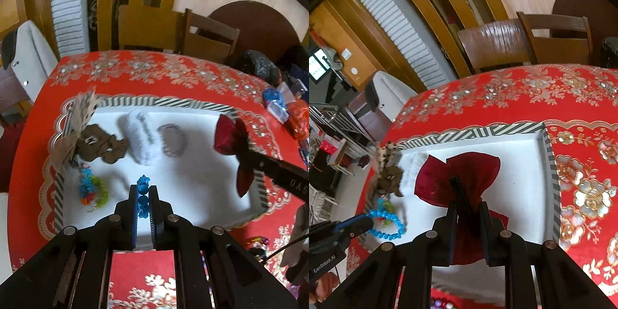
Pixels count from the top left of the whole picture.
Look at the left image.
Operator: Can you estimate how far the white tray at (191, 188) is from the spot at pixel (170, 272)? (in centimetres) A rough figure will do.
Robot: I'd say 13cm.
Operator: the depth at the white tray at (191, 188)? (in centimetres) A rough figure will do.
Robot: 22cm.
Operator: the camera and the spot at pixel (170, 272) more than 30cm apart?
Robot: nope
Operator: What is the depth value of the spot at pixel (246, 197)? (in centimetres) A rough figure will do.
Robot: Estimated at 23cm.
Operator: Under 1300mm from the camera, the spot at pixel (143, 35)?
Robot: yep
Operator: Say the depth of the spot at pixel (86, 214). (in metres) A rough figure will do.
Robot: Approximately 0.17m.
